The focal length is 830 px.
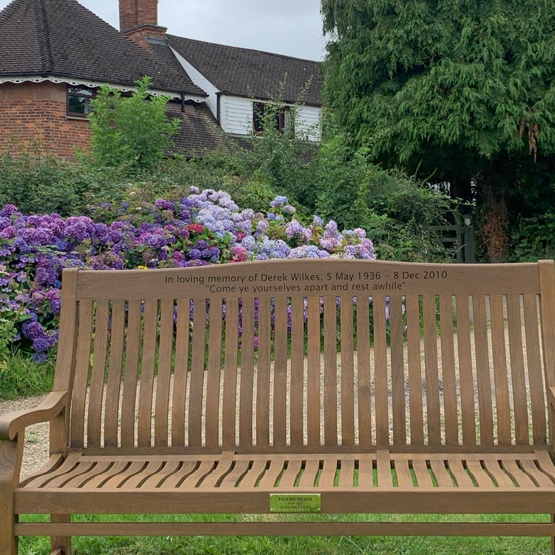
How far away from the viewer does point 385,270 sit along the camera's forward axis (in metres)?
3.38

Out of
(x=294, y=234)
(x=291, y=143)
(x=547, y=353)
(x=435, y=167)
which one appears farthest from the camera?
(x=435, y=167)

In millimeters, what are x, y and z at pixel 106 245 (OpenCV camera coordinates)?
(-1746, -325, 8564)

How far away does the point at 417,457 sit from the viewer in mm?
3224

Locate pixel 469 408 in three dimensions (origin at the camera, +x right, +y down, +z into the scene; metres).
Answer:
(0.76, 0.51, 3.25)

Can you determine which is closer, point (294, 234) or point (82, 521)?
point (82, 521)

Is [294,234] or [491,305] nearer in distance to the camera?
[491,305]

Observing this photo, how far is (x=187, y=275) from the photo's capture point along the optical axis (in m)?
3.41

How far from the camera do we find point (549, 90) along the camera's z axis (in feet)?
47.8

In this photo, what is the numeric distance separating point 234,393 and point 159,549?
83cm

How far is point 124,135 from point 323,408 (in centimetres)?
1112

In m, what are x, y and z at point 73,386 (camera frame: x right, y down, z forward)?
(-0.83, 0.44, 3.41)

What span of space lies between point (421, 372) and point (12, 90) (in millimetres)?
20391

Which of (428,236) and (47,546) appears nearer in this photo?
(47,546)

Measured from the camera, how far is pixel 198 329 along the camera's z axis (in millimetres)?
3424

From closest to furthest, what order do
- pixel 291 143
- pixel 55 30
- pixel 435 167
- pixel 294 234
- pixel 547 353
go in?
pixel 547 353
pixel 294 234
pixel 291 143
pixel 435 167
pixel 55 30

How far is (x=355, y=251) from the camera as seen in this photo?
32.2 feet

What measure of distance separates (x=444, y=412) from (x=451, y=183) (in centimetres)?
1486

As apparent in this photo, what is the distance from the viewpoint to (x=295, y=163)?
12.2 metres

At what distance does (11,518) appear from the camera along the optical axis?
2.80 m

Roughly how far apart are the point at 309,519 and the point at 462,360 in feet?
3.30

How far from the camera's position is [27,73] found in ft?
70.7

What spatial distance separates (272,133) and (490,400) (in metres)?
9.81
